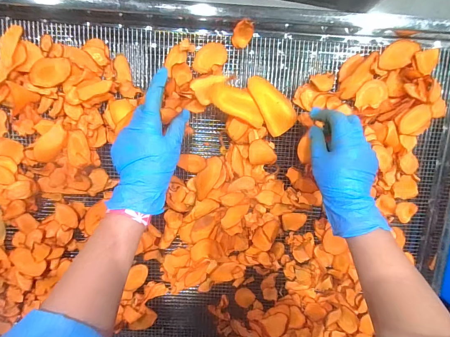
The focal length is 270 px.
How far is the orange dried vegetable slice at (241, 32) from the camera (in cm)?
38.5
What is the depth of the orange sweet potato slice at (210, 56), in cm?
39.2
